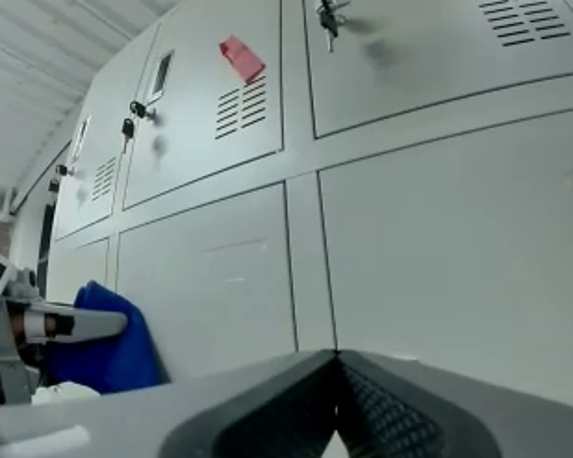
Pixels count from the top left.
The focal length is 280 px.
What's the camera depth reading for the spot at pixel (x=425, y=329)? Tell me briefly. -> Roughly 158 mm.
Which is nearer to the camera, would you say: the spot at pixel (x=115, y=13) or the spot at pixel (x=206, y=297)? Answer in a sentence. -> That would be the spot at pixel (x=206, y=297).
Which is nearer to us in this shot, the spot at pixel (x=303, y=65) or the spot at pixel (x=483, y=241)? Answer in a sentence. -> The spot at pixel (x=483, y=241) sits closer.
